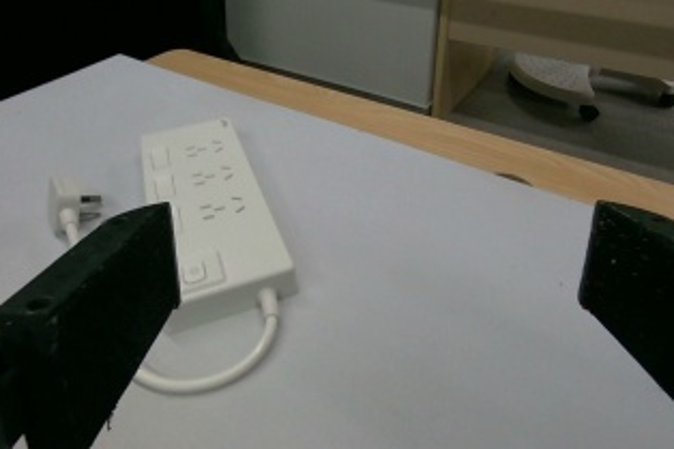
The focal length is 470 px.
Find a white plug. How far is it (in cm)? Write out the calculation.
Location: (76, 205)
Edge pixels: (52, 227), (81, 187)
Span in the image = √((81 - 52)² + (227 - 187)²) = 49 px
Physical span ≈ 3.7 cm
Distance from the camera = focal length · physical span / span in the image = 470 · 3.7 / 49 = 35.5 cm
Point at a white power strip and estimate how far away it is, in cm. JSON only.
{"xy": [198, 175], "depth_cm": 37.8}
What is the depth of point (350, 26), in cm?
163.3
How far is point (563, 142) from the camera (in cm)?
157.8
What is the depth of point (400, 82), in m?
1.652
